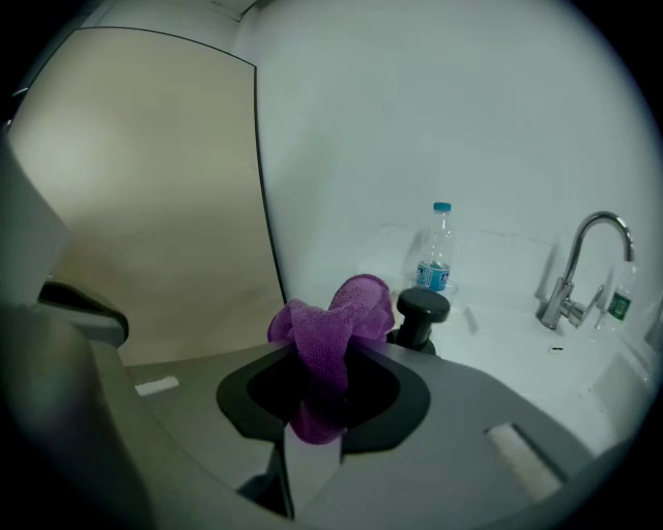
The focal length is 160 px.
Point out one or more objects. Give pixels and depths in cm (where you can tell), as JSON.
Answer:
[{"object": "water bottle", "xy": [437, 249]}, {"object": "cloth", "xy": [328, 332], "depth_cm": 7.7}, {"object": "chrome faucet", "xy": [556, 303]}]

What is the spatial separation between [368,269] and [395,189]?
0.21 metres

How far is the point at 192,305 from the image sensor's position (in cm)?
34.6

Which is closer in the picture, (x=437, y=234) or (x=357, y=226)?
(x=437, y=234)

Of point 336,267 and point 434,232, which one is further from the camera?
point 336,267

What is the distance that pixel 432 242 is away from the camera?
0.28 metres

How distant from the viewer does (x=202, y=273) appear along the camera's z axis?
1.229 ft

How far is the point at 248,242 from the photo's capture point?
19.14 inches

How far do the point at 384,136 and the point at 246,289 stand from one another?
1.939ft

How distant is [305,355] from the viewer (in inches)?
2.97

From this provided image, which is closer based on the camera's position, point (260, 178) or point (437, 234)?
point (437, 234)

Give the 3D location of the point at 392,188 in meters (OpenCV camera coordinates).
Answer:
(0.142, -0.172, 0.335)

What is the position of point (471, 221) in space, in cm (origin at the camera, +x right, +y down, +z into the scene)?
(30.1, -8.8, 26.5)

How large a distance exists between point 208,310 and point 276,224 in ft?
1.18

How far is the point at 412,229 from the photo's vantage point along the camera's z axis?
0.34m

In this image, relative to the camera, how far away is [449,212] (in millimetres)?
237

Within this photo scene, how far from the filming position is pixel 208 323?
0.38 m

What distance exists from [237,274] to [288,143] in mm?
463
